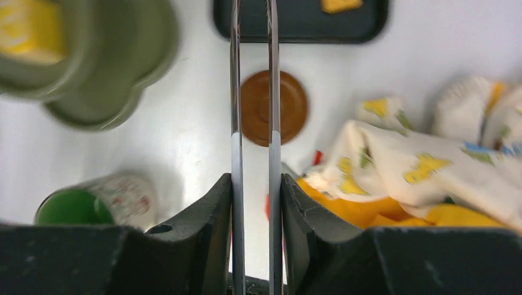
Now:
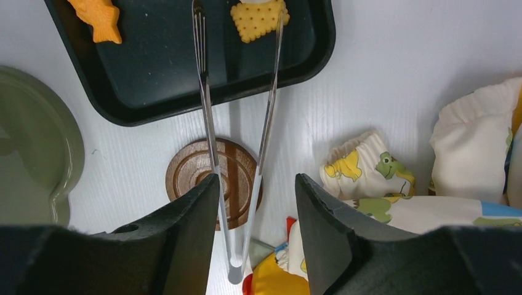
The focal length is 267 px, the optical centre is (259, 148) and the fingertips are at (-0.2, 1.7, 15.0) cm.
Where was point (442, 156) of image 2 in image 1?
[442, 114]
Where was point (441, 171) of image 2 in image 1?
[440, 124]
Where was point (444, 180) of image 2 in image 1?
[441, 130]
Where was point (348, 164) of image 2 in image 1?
[378, 104]
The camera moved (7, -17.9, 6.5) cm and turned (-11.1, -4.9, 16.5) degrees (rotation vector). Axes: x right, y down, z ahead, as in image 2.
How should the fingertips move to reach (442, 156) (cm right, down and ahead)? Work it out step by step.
Match in image 1: (442, 114)
Lens distortion: small
With the camera's turn undone = (442, 114) rotated by (11.1, 4.9, -16.5) degrees = (464, -7)
Parallax in y = -7 − 156 = -163 px
Pixels from centre = -7 − 148 = -155 px
Depth = (focal length × move down − pixels from centre × move ahead) ÷ parallax = (267 × (-17.9) − (-155) × 6.5) ÷ (-163) = (-4779.3 − (-1007.5)) ÷ (-163) = -3771.8 ÷ (-163) = 23.1 cm
Right of the camera ≈ 16.0 cm
Down from the camera ≈ 0.7 cm
From the fingertips = (right, down, depth) − fingertips = (16.0, 0.7, 23.1) − (-0.2, 1.7, 15.0) = (16.2, -1.0, 8.1) cm
Between the fingers? no
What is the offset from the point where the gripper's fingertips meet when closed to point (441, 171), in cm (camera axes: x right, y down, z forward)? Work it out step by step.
Match in image 1: (440, 124)
Lens distortion: small
With the camera's turn undone = (440, 124) rotated by (11.1, 4.9, -16.5) degrees = (463, 6)
Parallax in y = 6 − 171 = -165 px
Pixels from centre = 6 − 148 = -142 px
Depth = (focal length × move down − pixels from centre × move ahead) ÷ parallax = (267 × (-17.9) − (-142) × 6.5) ÷ (-165) = (-4779.3 − (-923)) ÷ (-165) = -3856.3 ÷ (-165) = 23.4 cm
Right of the camera ≈ 16.1 cm
Down from the camera ≈ 2.1 cm
From the fingertips = (right, down, depth) − fingertips = (16.1, 2.1, 23.4) − (-0.2, 1.7, 15.0) = (16.3, 0.4, 8.4) cm
Between the fingers? no
